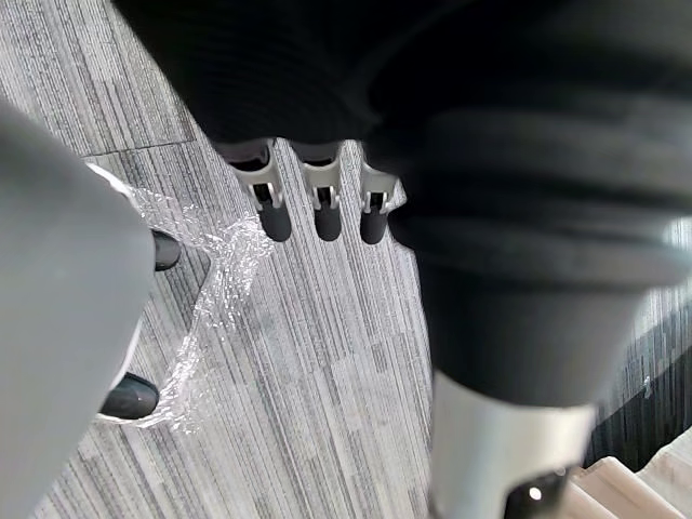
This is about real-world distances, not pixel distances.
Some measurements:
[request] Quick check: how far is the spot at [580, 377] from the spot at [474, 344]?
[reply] 1.9 cm
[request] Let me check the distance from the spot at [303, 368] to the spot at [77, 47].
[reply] 58.3 cm
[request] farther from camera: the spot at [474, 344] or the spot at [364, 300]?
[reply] the spot at [364, 300]
